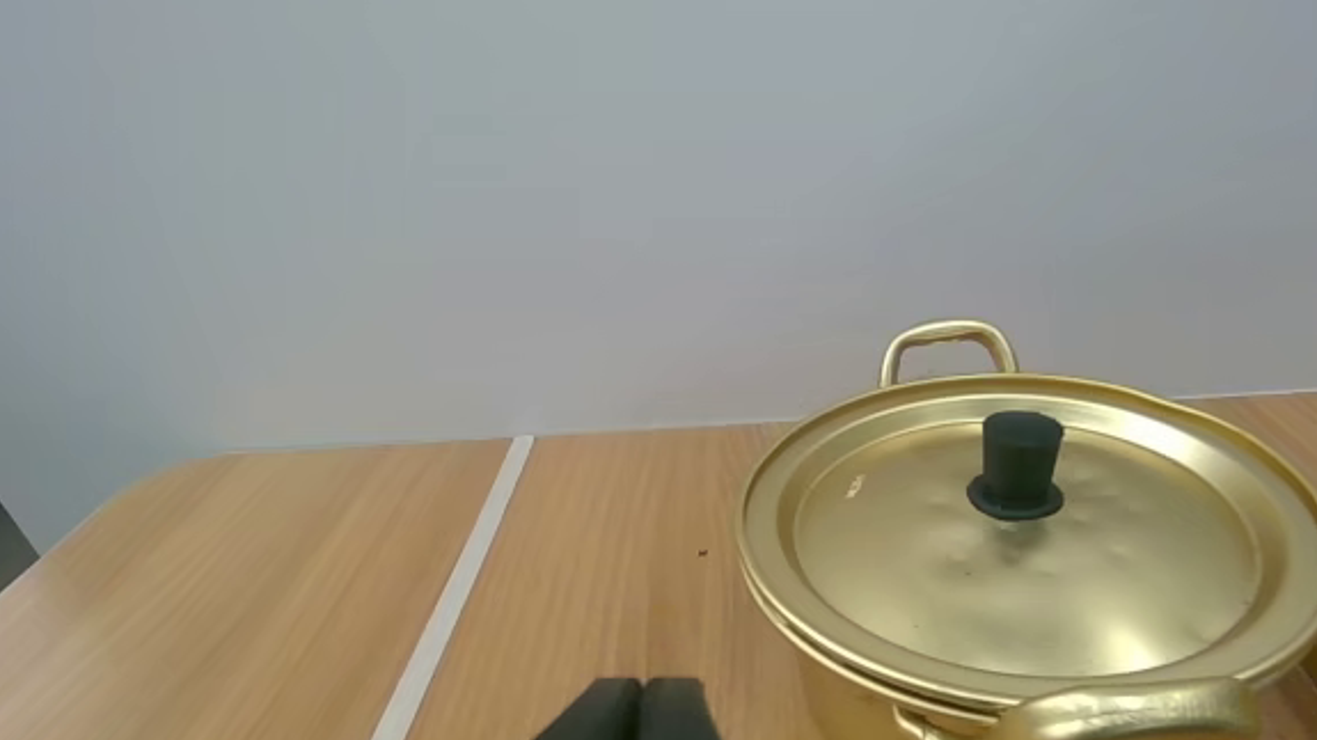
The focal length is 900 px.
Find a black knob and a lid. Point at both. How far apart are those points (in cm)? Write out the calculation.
Black knob: pixel (1013, 489), depth ≈ 25.6 cm
Lid: pixel (992, 541), depth ≈ 24.9 cm
Difference in the image plane ≈ 1.7 cm
Depth difference = 25.6 − 24.9 = 0.7 cm
Total distance = √(difference in the image plane² + depth difference²) = √(1.7² + 0.7²) = 1.8 cm
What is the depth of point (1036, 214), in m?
0.416
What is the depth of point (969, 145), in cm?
39.8
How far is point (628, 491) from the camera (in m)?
0.436
